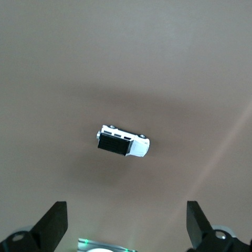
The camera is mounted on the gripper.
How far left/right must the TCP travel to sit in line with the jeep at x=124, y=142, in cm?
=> left: 2.9
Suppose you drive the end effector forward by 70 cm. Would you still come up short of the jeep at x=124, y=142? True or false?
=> False.
